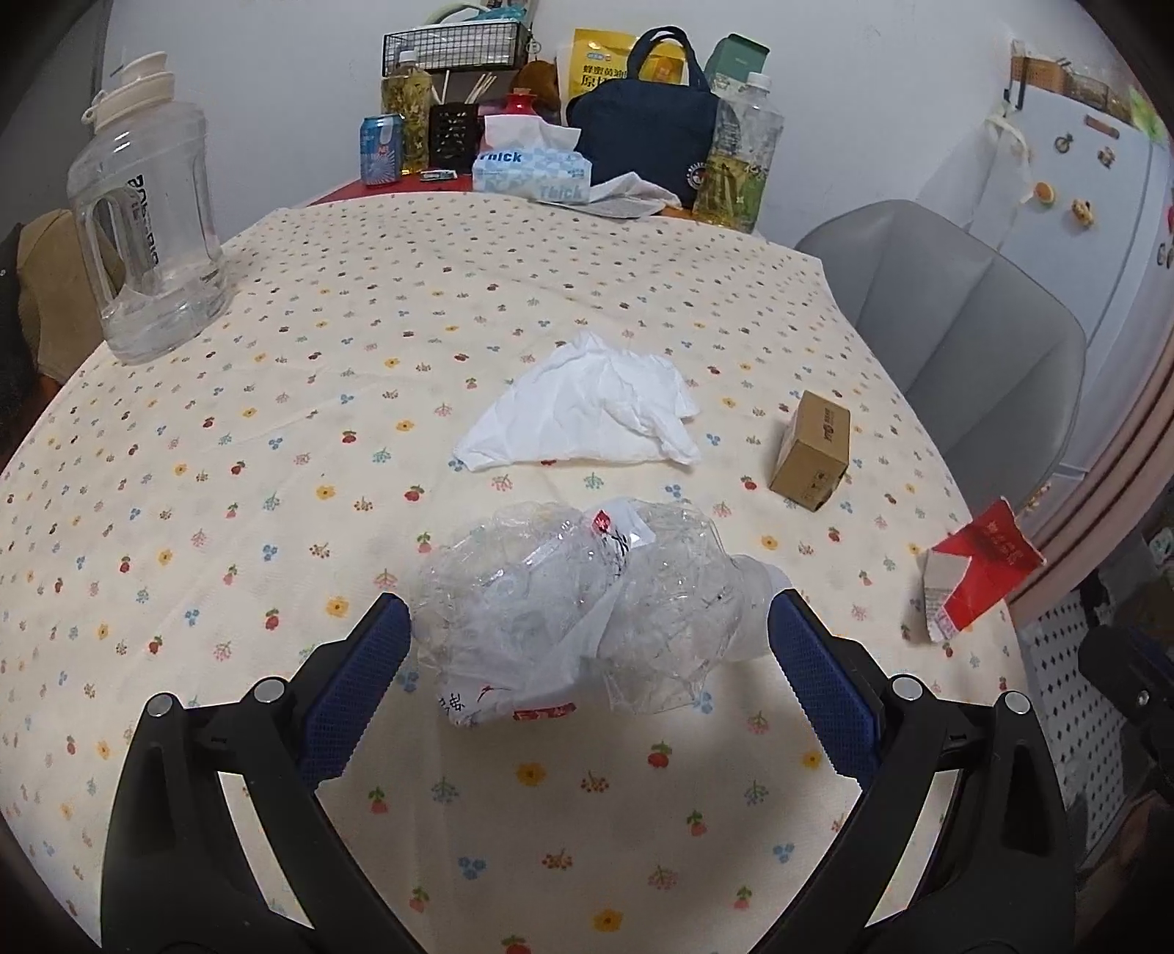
the flowered tablecloth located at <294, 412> to the blue bag located at <646, 133> dist	56.9 cm
the small brown cardboard box located at <813, 459> to the tissue box located at <533, 169> dist	45.7 cm
which nearer the blue bag vs the crumpled white tissue	the crumpled white tissue
